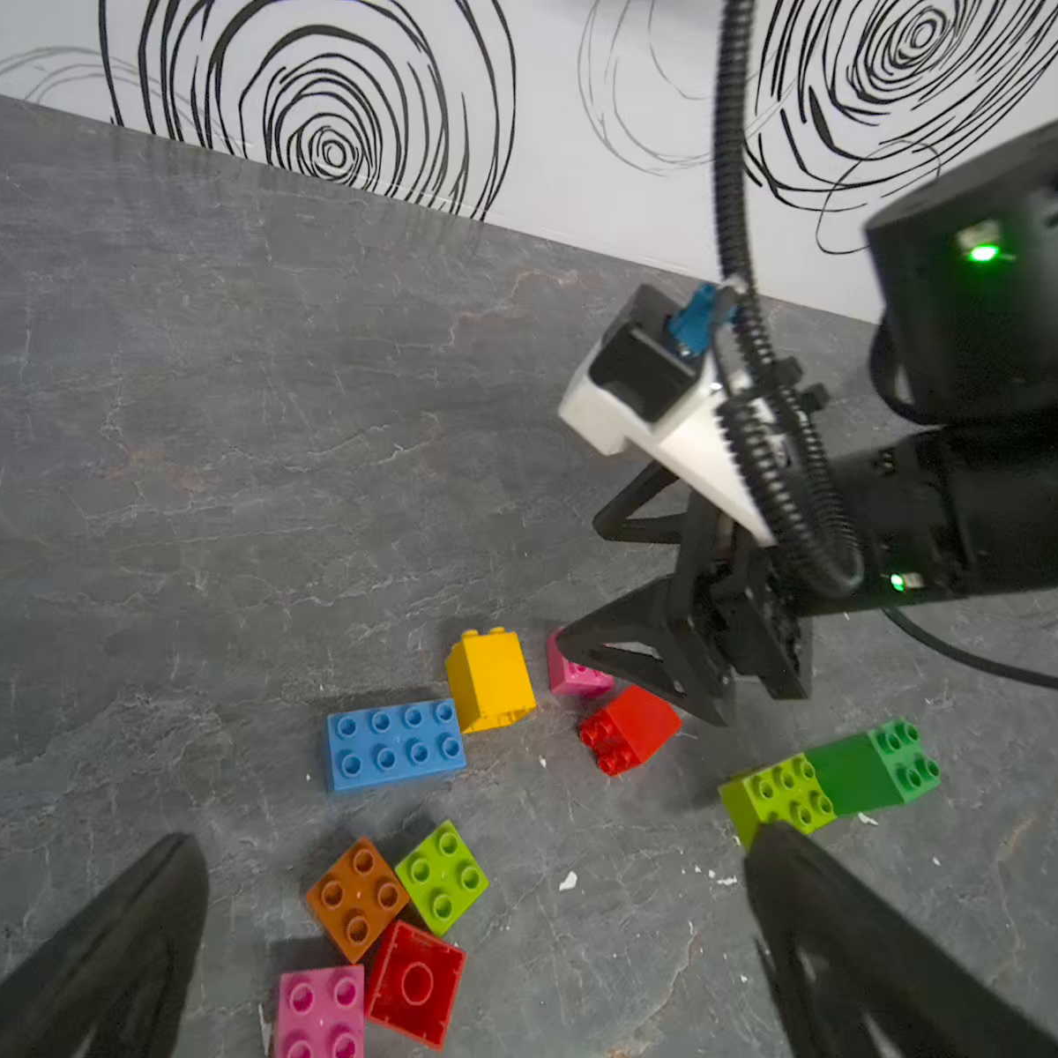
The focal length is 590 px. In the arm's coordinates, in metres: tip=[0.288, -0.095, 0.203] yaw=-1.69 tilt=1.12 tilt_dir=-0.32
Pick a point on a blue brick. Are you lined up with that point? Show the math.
Blue brick: pixel (397, 743)
Spot straight below the gripper: (288, 935)
Gap right in the image ≈ 0.035 m
Gap up in the image ≈ 0.071 m
Image right, in the arm's axes = (cos(yaw), sin(yaw)) = (cos(-1.69), sin(-1.69)) = (-0.119, -0.993)
Image up, in the arm's axes = (-sin(yaw), cos(yaw)) = (0.993, -0.119)
Move = gap right × image right + gap up × image up = 0.035 × (-0.119, -0.993) + 0.071 × (0.993, -0.119) = (0.066, -0.043) m
New position = tip + move = (0.288, -0.095) + (0.066, -0.043) = (0.354, -0.138) m
Length of the move = √(0.066² + (-0.043)²) = 0.079 m
Lined up (within 0.02 m)? 0.079 ≥ 0.02, so no
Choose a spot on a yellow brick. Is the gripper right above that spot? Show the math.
Yellow brick: pixel (485, 663)
Spot straight below the gripper: (288, 935)
Gap right in the image ≈ 0.075 m
Gap up in the image ≈ 0.109 m
Image right, in the arm's axes = (cos(yaw), sin(yaw)) = (cos(-1.69), sin(-1.69)) = (-0.119, -0.993)
Image up, in the arm's axes = (-sin(yaw), cos(yaw)) = (0.993, -0.119)
Move = gap right × image right + gap up × image up = 0.075 × (-0.119, -0.993) + 0.109 × (0.993, -0.119) = (0.099, -0.087) m
New position = tip + move = (0.288, -0.095) + (0.099, -0.087) = (0.387, -0.182) m
Length of the move = √(0.099² + (-0.087)²) = 0.132 m
Lined up (within 0.02 m)? 0.132 ≥ 0.02, so no
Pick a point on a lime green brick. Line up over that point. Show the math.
Lime green brick: pixel (772, 795)
Spot straight below the gripper: (288, 935)
Gap right in the image ≈ 0.213 m
Gap up in the image ≈ 0.054 m
Image right, in the arm's axes = (cos(yaw), sin(yaw)) = (cos(-1.69), sin(-1.69)) = (-0.119, -0.993)
Image up, in the arm's axes = (-sin(yaw), cos(yaw)) = (0.993, -0.119)
Move = gap right × image right + gap up × image up = 0.213 × (-0.119, -0.993) + 0.054 × (0.993, -0.119) = (0.028, -0.218) m
New position = tip + move = (0.288, -0.095) + (0.028, -0.218) = (0.316, -0.313) m
Length of the move = √(0.028² + (-0.218)²) = 0.220 m
Lined up before moving (within 0.02 m)? 0.220 ≥ 0.02, so no
